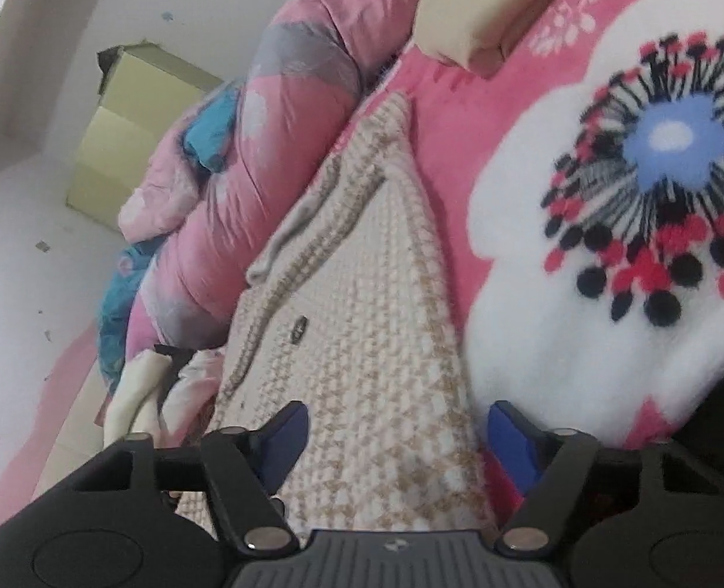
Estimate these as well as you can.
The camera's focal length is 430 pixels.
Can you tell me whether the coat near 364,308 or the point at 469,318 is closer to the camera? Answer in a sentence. That's the point at 469,318.
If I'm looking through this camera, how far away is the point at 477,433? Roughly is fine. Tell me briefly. 6 inches or so.
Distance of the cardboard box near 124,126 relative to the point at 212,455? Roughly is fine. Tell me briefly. Approximately 105 inches.
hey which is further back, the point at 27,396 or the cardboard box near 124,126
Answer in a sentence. The cardboard box near 124,126 is deeper.
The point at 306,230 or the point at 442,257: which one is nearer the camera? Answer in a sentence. It's the point at 442,257.
